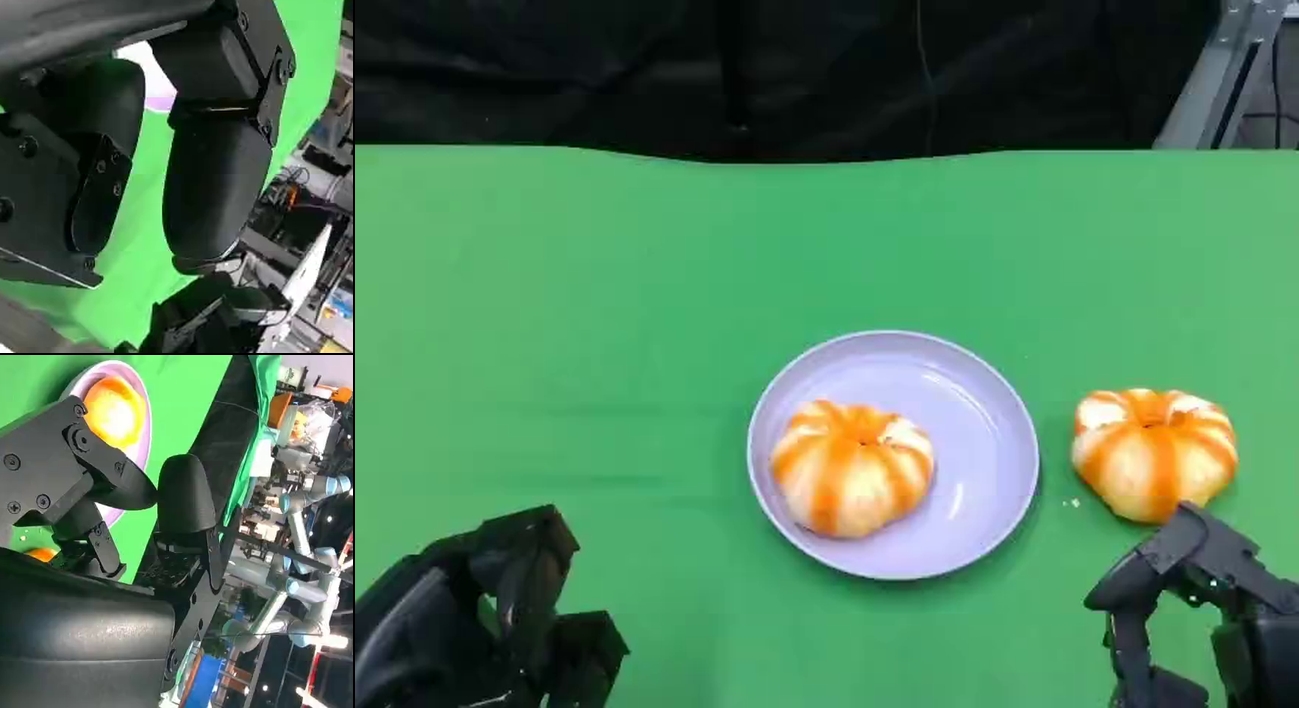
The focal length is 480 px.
Operator: Looking at this photo, is the point at column 287, row 112 or the point at column 299, row 192 farther from where the picture was taken?
Robot: the point at column 299, row 192
Operator: The point at column 305, row 350 is how far from the camera? No need to be exact.
Robot: 262cm
Operator: does the camera sit more than 400cm from the point at column 43, row 347
(yes/no)
Robot: no
Operator: The point at column 316, row 86 nearer to the lens than the point at column 350, row 160? (yes/no)
Robot: yes
Operator: The point at column 352, row 70 closer than 460cm to the lens? (yes/no)
Robot: yes
